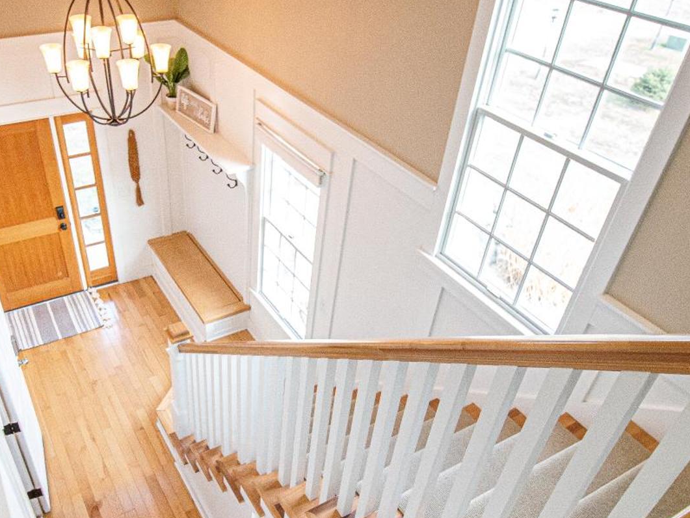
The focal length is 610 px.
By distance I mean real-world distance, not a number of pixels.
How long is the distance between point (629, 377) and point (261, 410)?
1772 millimetres

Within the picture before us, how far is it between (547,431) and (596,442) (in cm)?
12

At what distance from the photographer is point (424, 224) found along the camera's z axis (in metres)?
3.32

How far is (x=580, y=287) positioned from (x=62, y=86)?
4.10 metres

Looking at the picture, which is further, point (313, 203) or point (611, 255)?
point (313, 203)

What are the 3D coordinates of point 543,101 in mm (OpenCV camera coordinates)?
(796, -644, 2761)

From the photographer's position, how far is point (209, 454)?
3417 mm

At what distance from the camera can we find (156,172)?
19.9 feet

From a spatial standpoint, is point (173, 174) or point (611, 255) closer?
point (611, 255)

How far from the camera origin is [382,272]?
3732mm

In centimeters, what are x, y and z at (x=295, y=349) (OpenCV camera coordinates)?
(-17, 31, 205)

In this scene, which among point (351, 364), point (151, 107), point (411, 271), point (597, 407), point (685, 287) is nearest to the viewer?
point (351, 364)

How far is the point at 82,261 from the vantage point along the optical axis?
608 cm

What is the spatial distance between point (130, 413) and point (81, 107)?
251 centimetres

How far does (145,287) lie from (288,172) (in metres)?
2.69

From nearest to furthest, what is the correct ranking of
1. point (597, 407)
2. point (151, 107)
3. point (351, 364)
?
point (351, 364) → point (597, 407) → point (151, 107)

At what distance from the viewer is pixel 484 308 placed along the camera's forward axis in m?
3.08

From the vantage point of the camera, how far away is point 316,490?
7.43 ft

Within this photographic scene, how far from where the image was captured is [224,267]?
19.4 feet

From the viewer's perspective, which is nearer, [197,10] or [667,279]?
[667,279]

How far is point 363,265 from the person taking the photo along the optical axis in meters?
3.87

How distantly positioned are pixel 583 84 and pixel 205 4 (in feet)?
10.8

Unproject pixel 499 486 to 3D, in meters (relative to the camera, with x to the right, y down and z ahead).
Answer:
(0.33, 0.49, 1.36)
